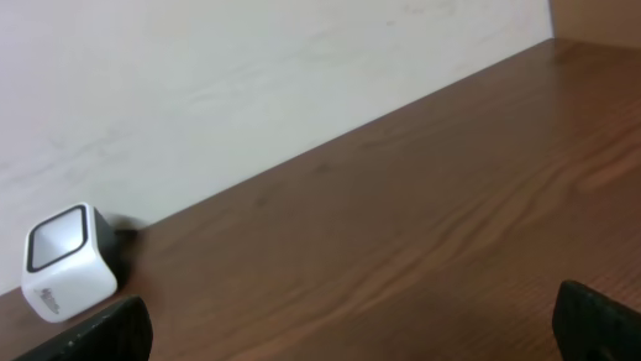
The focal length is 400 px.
(1) how far away is the spot at (246, 335) from the pale wall at (261, 69)
Solution: ~353 millimetres
(2) Taking depth into account, what's the distance between the spot at (400, 72) and the spot at (251, 144)?
Solution: ~247 millimetres
(3) The spot at (393, 252) and the spot at (251, 144): which one is nearer to the camera?
Solution: the spot at (393, 252)
(4) Quick one: depth of the spot at (400, 72)?
Solution: ~597 millimetres
(5) Compute the depth of the pale wall at (261, 69) in camera coordinates.
Solution: ~555 millimetres
